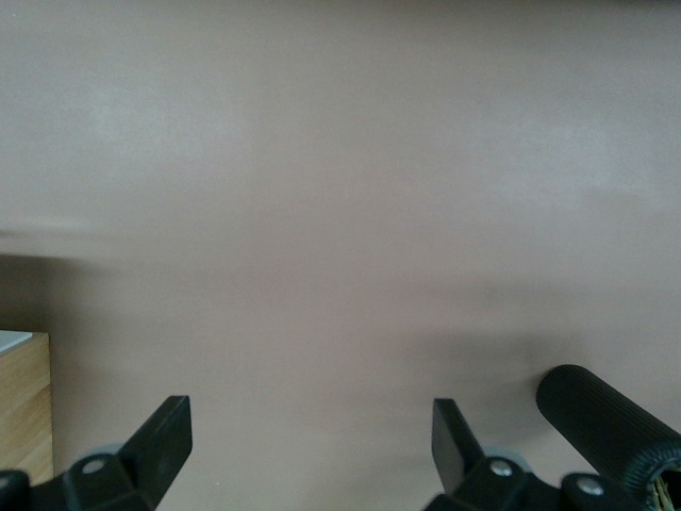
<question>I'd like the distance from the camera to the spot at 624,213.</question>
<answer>569 mm.</answer>
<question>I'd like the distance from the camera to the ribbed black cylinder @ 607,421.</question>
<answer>482 mm.</answer>
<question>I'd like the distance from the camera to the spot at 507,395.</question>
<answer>606 mm.</answer>
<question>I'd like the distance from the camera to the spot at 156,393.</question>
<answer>581 mm.</answer>
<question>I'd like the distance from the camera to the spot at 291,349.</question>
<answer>578 mm.</answer>
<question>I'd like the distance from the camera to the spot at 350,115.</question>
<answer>530 mm.</answer>
